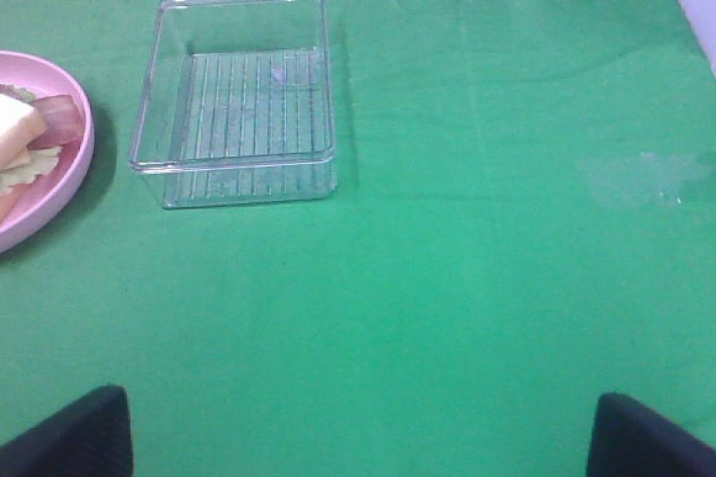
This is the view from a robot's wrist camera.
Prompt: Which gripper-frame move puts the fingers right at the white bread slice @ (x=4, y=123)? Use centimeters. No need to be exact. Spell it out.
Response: Left twenty-four centimetres, up one centimetre, forward thirty-five centimetres.

